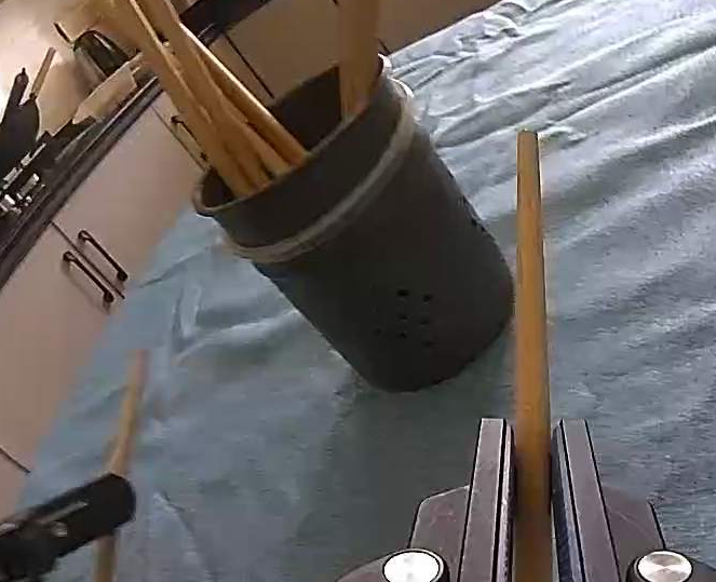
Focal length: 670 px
The point at [13, 188] has a depth from the camera of 51.0 in.
The distance from the camera to the point at [556, 272] is 9.6 in.
The range from the camera to the point at [448, 387] is 9.4 in.
Going straight from the point at [648, 440] to the point at [210, 271] covers 13.8 in.
From where the picture was taken, the point at [210, 271] is about 18.2 in away.
Depth comparison of the point at [603, 136] and the point at [318, 267]: the farther is the point at [603, 136].
